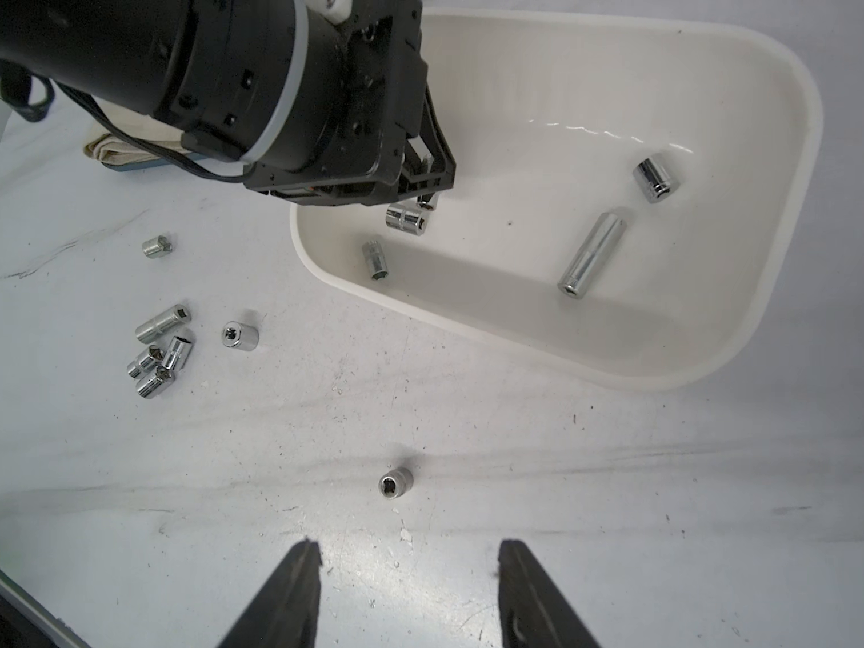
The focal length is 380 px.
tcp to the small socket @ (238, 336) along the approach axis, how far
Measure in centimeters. Close to 20.5 centimeters.
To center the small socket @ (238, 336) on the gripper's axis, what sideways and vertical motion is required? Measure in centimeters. The in-plane displacement from the gripper axis to the small socket @ (238, 336) amounts to 13.5 centimeters to the left and 4.2 centimeters down.
